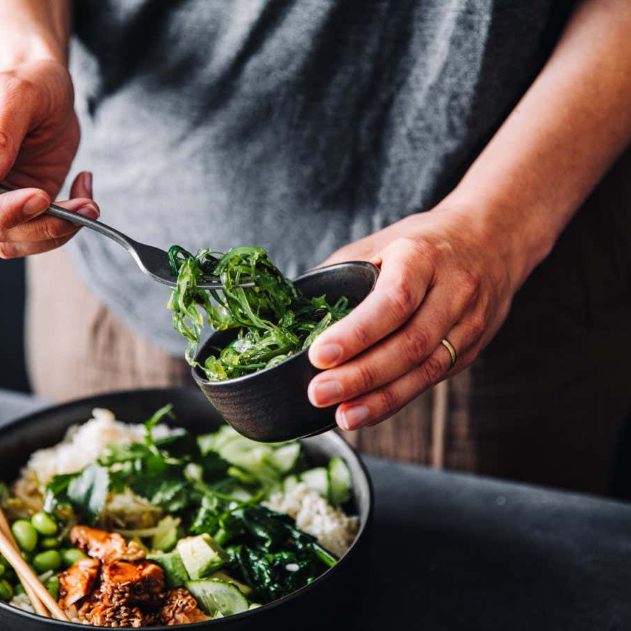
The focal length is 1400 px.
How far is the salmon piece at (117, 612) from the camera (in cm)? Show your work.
Edge pixels: (79, 607), (147, 622)
True span ≈ 3.4 cm
Span in the image = √((147 - 79)² + (622 - 607)²) = 70 px
Depth = focal length · true span / span in the image = 1400 · 3.4 / 70 = 68.0 cm
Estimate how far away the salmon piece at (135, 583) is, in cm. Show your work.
Edge pixels: (99, 585), (165, 584)
True span ≈ 3.2 cm
Span in the image = √((165 - 99)² + (585 - 584)²) = 66 px
Depth = focal length · true span / span in the image = 1400 · 3.2 / 66 = 67.9 cm
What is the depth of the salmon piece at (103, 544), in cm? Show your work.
Edge pixels: (69, 538), (146, 554)
True span ≈ 4.1 cm
Span in the image = √((146 - 69)² + (554 - 538)²) = 79 px
Depth = focal length · true span / span in the image = 1400 · 4.1 / 79 = 72.7 cm
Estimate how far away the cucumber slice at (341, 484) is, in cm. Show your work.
Edge pixels: (336, 456), (340, 506)
True span ≈ 2.8 cm
Span in the image = √((340 - 336)² + (506 - 456)²) = 50 px
Depth = focal length · true span / span in the image = 1400 · 2.8 / 50 = 78.4 cm
